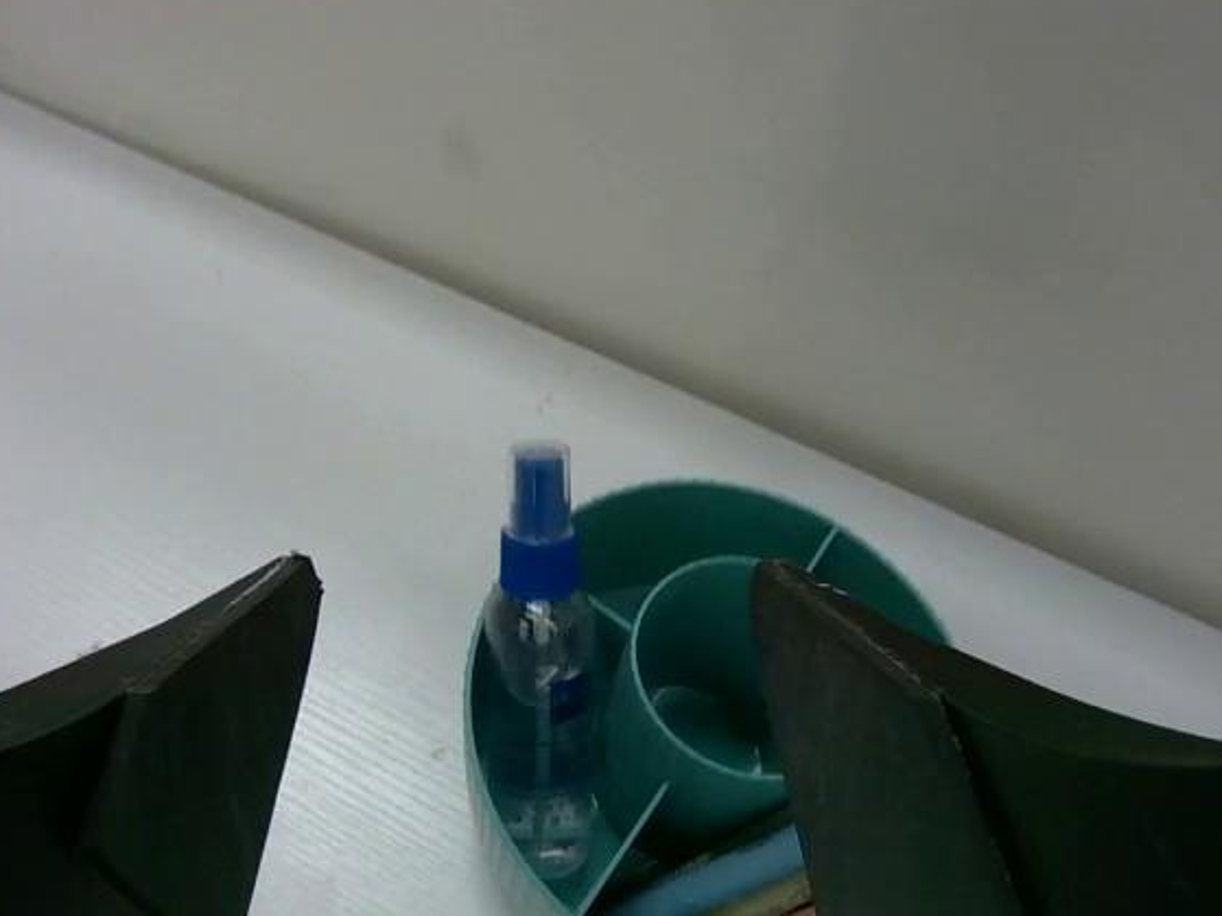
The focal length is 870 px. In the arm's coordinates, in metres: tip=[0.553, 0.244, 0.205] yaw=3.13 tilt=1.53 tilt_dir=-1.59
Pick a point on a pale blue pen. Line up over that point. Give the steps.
Pale blue pen: pixel (746, 871)
Spot straight below the gripper: (496, 807)
Offset right in the picture ≈ 0.065 m
Offset up in the picture ≈ -0.020 m
Picture right, in the arm's axes = (cos(yaw), sin(yaw)) = (cos(3.13), sin(3.13)) = (-1.000, 0.012)
Picture up, in the arm's axes = (-sin(yaw), cos(yaw)) = (-0.012, -1.000)
Move = offset right × picture right + offset up × picture up = 0.065 × (-1.000, 0.012) + (-0.020) × (-0.012, -1.000) = (-0.065, 0.021) m
Goal = tip + move = (0.553, 0.244) + (-0.065, 0.021) = (0.488, 0.265) m
Distance to move = √((-0.065)² + 0.021²) = 0.068 m
Lined up before moving (within 0.02 m)? 0.068 ≥ 0.02, so no
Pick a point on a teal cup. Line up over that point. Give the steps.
Teal cup: pixel (689, 713)
Spot straight below the gripper: (496, 807)
Offset right in the picture ≈ 0.070 m
Offset up in the picture ≈ 0.047 m
Picture right, in the arm's axes = (cos(yaw), sin(yaw)) = (cos(3.13), sin(3.13)) = (-1.000, 0.012)
Picture up, in the arm's axes = (-sin(yaw), cos(yaw)) = (-0.012, -1.000)
Move = offset right × picture right + offset up × picture up = 0.070 × (-1.000, 0.012) + 0.047 × (-0.012, -1.000) = (-0.071, -0.046) m
Goal = tip + move = (0.553, 0.244) + (-0.071, -0.046) = (0.482, 0.198) m
Distance to move = √((-0.071)² + (-0.046)²) = 0.085 m
Lined up before moving (within 0.02 m)? 0.085 ≥ 0.02, so no
